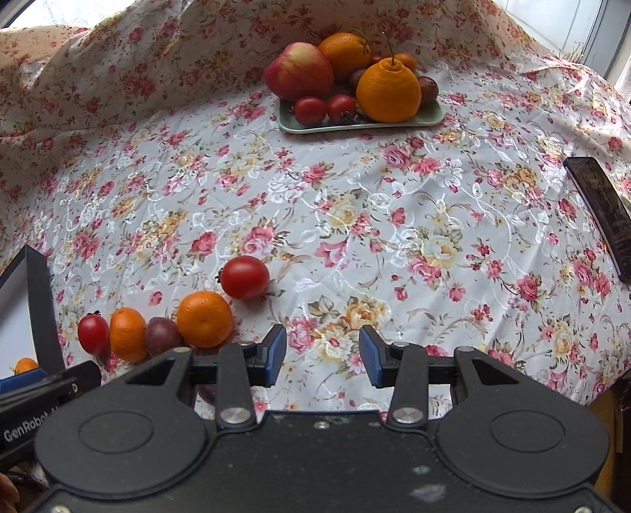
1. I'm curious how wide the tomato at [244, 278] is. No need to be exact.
around 35 millimeters
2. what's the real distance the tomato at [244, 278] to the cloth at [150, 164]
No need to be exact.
around 217 millimeters
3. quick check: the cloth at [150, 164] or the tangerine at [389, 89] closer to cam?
the tangerine
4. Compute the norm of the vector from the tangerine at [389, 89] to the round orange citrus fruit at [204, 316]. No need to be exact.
around 249 millimeters
